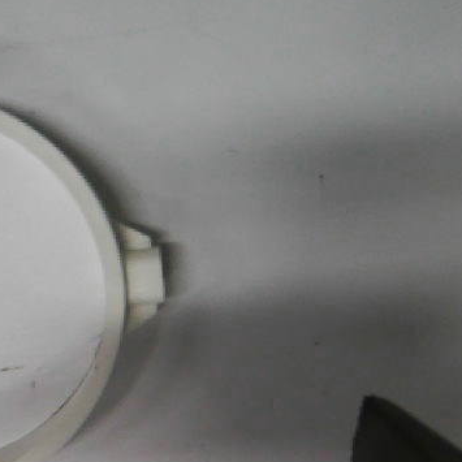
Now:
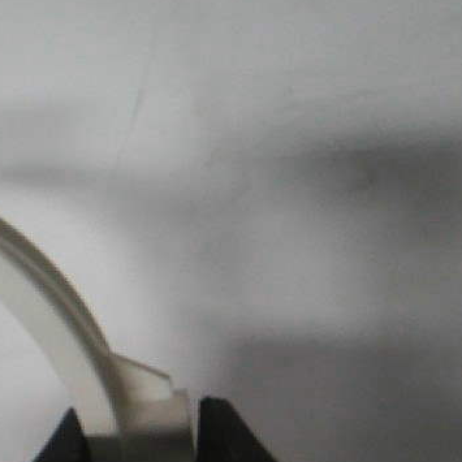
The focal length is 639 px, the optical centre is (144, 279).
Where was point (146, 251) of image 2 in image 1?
out of view
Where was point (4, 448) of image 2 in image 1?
out of view
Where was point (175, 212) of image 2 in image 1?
out of view
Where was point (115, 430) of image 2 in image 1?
moved
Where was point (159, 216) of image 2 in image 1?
out of view
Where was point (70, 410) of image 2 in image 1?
on the gripper
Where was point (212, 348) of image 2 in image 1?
out of view
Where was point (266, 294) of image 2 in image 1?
out of view
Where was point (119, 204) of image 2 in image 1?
out of view
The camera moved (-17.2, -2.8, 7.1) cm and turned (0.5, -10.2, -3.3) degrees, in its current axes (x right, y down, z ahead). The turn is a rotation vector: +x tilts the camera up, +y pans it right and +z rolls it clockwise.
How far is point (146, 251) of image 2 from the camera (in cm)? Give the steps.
Match in image 1: out of view, so can't triangulate
Depth by eye ~ 17.2 cm
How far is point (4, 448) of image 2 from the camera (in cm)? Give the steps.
Match in image 1: out of view, so can't triangulate
Depth by eye ~ 18.3 cm
